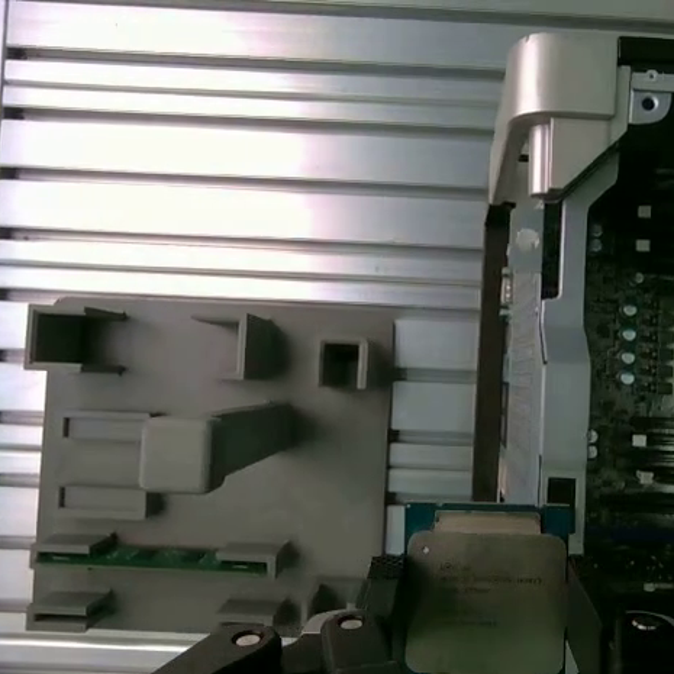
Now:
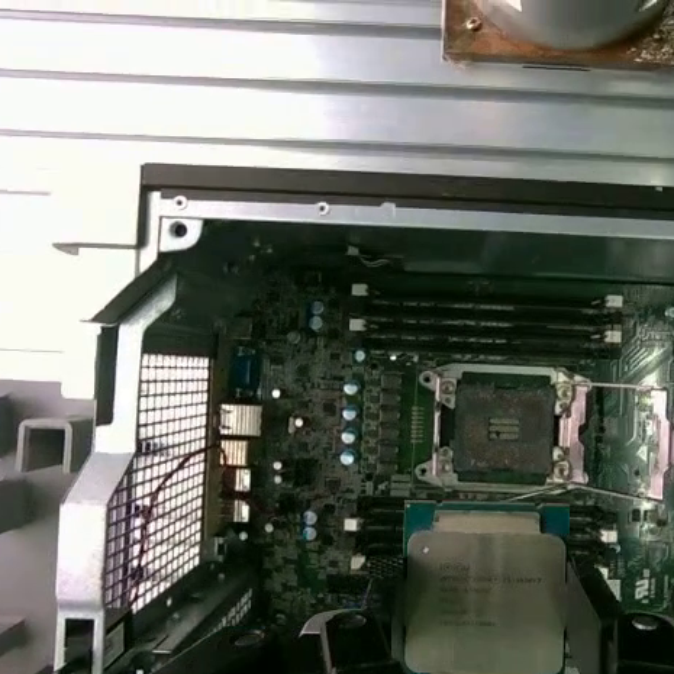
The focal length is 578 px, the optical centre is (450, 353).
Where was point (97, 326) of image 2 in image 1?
[543, 202]
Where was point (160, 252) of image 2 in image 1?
[629, 125]
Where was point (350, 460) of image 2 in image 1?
[631, 379]
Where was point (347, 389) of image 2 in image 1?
[626, 310]
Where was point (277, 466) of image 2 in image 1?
hidden
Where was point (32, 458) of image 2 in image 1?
[323, 374]
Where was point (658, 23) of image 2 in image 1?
out of view
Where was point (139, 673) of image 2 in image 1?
hidden
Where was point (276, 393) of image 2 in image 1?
hidden
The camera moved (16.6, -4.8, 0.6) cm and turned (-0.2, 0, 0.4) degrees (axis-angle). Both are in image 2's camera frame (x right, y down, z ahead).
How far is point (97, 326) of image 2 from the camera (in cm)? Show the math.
Same point in image 1: (543, 202)
Lens distortion: small
Corrected for the turn = (543, 202) rotated by (0.2, 0, -0.4) degrees = (542, 199)
Shift in x = 542 − 97 = 445 px
Pixels from centre = 542 − 450 = 92 px
Depth = (focal length × move right − pixels from centre × move ahead) / shift = (578 × 16.6 − 92 × 0.6) / 445 = (9594.8 − 55.2) / 445 = 9539.6 / 445 = 21.4 cm
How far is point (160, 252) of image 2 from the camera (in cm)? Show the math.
Same point in image 1: (629, 125)
Lens distortion: small
Corrected for the turn = (629, 125) rotated by (0.2, 0, -0.4) degrees = (628, 121)
Shift in x = 628 − 160 = 468 px
Pixels from centre = 628 − 450 = 178 px
Depth = (focal length × move right − pixels from centre × move ahead) / shift = (578 × 16.6 − 178 × 0.6) / 468 = (9594.8 − 106.8) / 468 = 9488 / 468 = 20.3 cm
